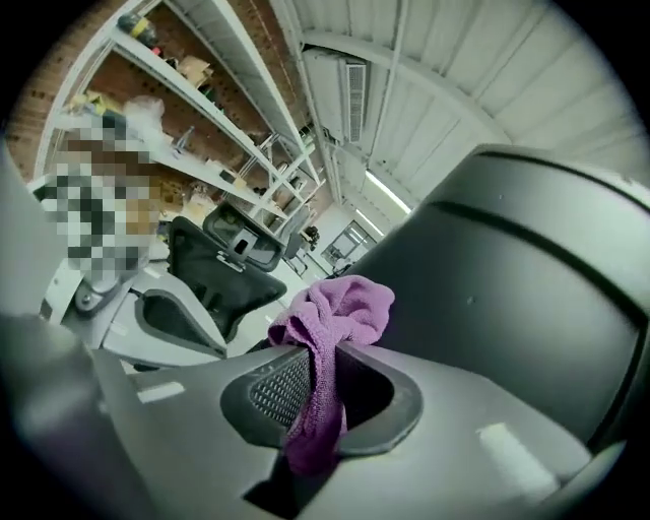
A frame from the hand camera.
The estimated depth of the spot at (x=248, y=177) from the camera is 6.3 feet.
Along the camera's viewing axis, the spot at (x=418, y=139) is 4.4 feet out.
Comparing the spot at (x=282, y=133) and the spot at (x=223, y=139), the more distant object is the spot at (x=282, y=133).
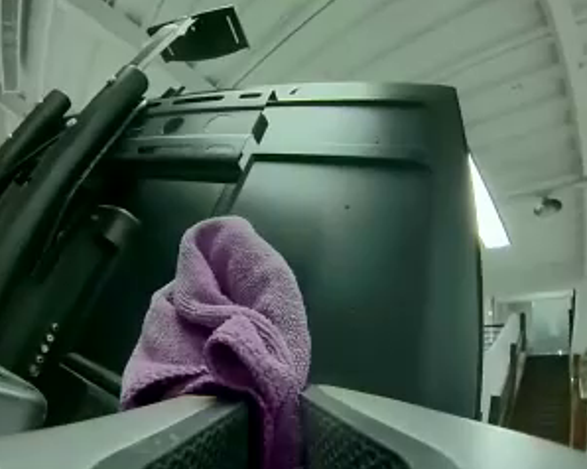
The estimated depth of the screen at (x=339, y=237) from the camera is 1.0 feet.
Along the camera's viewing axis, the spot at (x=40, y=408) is 0.4 feet out.
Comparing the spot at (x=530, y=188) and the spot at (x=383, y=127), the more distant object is the spot at (x=530, y=188).
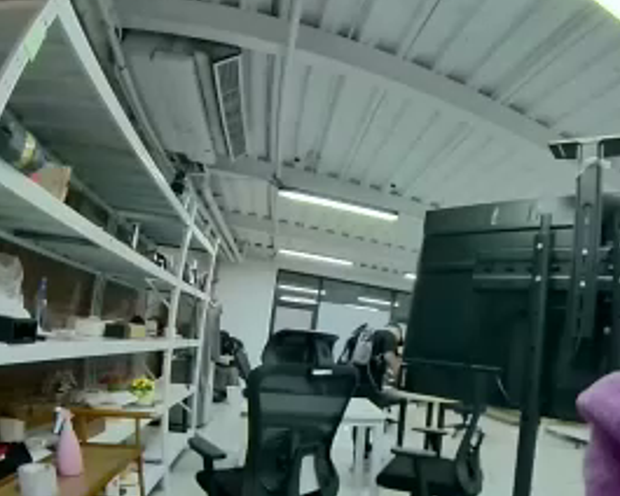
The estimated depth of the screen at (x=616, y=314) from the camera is 1.9 feet.
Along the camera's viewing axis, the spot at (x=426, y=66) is 7.0 feet out.
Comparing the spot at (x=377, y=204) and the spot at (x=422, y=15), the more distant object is the spot at (x=377, y=204).
